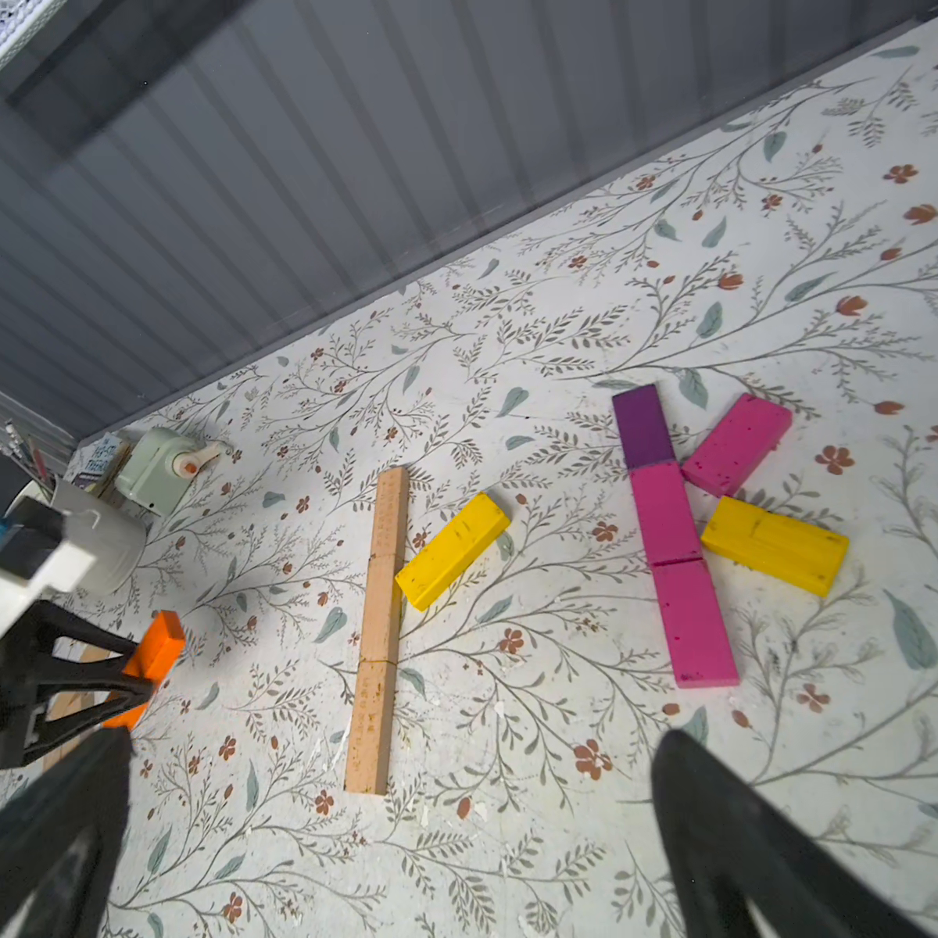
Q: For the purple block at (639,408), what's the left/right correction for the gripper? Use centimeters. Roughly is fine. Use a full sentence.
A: The off-center distance of the purple block at (639,408) from the gripper centerline is 17 centimeters right.
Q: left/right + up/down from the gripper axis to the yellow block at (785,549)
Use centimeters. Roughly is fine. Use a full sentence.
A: The in-plane displacement from the gripper axis to the yellow block at (785,549) amounts to 21 centimeters right and 8 centimeters down.
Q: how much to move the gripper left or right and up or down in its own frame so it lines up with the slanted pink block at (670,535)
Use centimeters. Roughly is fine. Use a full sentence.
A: Aligning the claw with the slanted pink block at (670,535) in the gripper's frame takes 16 centimeters right and 9 centimeters down.
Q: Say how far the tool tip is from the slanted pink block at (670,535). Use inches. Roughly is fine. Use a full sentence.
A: The slanted pink block at (670,535) lies roughly 11 inches from the fingertips.
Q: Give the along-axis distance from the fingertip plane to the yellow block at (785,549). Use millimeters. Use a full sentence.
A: Ignoring sideways offset, the yellow block at (785,549) is ahead of the fingertips along the approach axis by 168 millimeters.
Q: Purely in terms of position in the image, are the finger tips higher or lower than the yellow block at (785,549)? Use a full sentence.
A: In the image, the finger tips appear lower than the yellow block at (785,549).
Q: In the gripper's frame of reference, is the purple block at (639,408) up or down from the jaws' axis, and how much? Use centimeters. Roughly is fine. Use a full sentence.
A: The gripper's vertical error to the purple block at (639,408), expressed in its own frame, is 4 centimeters down.
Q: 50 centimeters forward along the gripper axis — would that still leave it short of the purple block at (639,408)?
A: no
